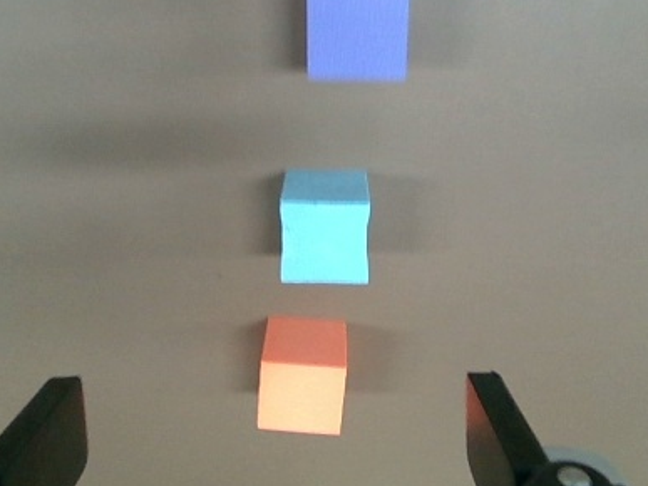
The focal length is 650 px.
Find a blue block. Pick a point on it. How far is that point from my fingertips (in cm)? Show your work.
Where the fingertips would meet: at (276, 384), depth ≈ 16.4 cm
Blue block: at (327, 225), depth ≈ 41.7 cm
Forward = object depth - fingertip depth = 41.7 - 16.4 = 25.3 cm
Right of the fingertips ≈ 1.6 cm
Down from the fingertips ≈ -1.0 cm
Straight-line distance = √(forward² + right² + down²) = √(25.3² + 1.6² + (-1.0)²) = 25.4 cm
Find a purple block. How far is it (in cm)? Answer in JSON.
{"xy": [357, 29], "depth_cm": 37.6}
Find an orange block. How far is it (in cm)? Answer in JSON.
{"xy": [302, 376], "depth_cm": 46.1}
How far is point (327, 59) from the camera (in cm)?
38.2
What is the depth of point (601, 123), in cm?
45.1
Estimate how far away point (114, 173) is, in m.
0.472
